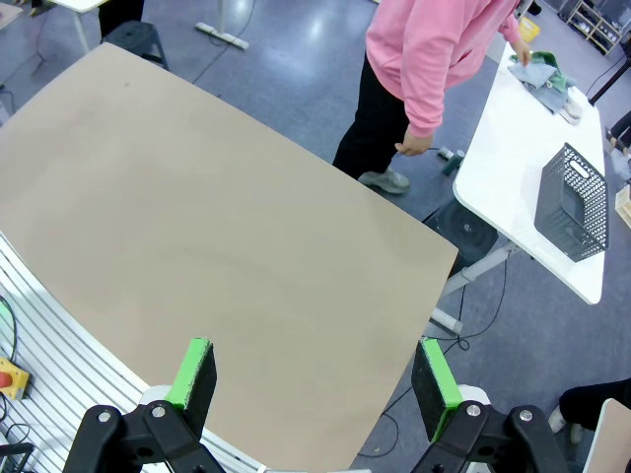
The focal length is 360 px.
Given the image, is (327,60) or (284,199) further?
(327,60)

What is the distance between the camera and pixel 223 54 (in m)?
2.13

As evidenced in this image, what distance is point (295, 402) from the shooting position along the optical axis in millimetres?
591

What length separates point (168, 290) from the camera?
0.62m

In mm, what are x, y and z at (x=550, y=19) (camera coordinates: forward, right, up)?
(3801, 3553, 3442)

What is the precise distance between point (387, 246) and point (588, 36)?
6.11m

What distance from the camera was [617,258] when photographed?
2140 millimetres

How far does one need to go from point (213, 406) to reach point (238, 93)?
74.80 inches

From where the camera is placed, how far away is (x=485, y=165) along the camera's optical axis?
0.92m

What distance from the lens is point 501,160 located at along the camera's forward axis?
3.100ft

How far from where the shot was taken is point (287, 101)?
6.707ft

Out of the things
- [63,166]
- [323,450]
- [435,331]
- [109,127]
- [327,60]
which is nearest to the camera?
[323,450]

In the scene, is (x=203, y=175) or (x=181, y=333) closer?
(x=181, y=333)

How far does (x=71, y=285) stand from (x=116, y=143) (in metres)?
0.35

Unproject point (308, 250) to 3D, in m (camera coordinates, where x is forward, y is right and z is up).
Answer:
(0.710, -0.019, -0.012)

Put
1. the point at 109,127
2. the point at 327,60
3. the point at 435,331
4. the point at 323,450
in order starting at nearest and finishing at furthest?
the point at 323,450 < the point at 109,127 < the point at 435,331 < the point at 327,60

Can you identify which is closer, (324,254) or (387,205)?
(324,254)

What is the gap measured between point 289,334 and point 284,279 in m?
0.11

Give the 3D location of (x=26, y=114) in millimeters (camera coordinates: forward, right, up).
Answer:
(706, -813, 363)

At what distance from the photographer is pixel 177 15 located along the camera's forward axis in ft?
7.42

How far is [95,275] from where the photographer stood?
1.977ft

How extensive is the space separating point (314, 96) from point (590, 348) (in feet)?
7.96

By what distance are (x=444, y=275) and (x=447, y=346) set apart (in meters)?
1.03
